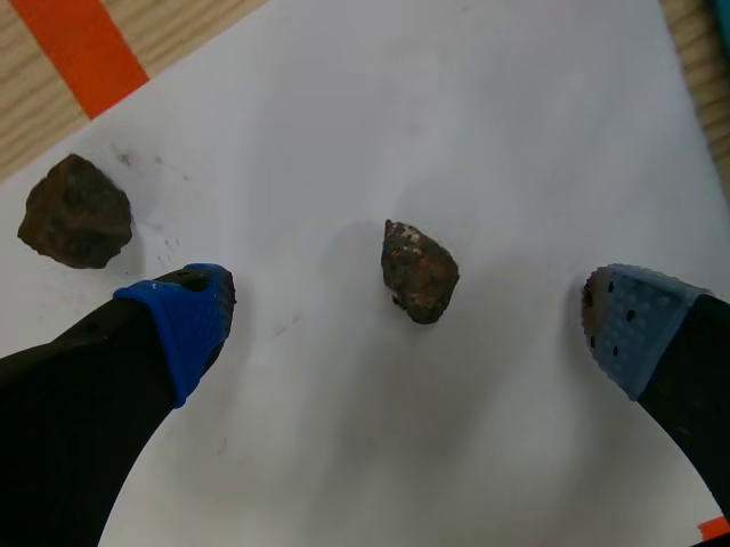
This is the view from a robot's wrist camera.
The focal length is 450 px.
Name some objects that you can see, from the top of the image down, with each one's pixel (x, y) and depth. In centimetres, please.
- brown rock: [75, 217], 10.7 cm
- brown rock: [421, 276], 10.7 cm

